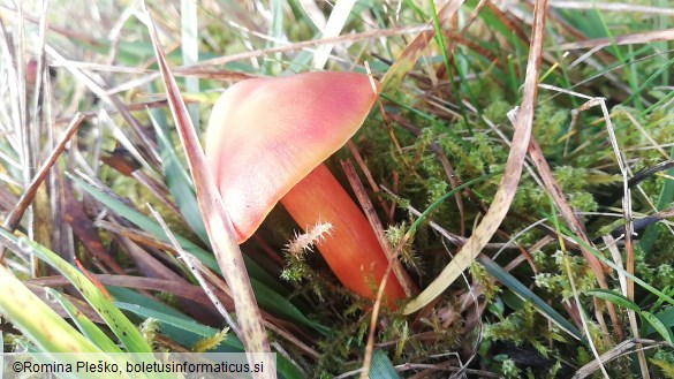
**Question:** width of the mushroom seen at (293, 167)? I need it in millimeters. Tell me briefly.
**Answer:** The mushroom seen at (293, 167) measures 42mm across.

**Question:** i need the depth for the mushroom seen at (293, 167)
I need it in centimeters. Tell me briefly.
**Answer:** The distance between the lens and the mushroom seen at (293, 167) is 16.7cm.

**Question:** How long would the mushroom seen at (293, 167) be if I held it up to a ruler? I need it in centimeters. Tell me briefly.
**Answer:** The estimate for the length of the mushroom seen at (293, 167) is 6.0cm.

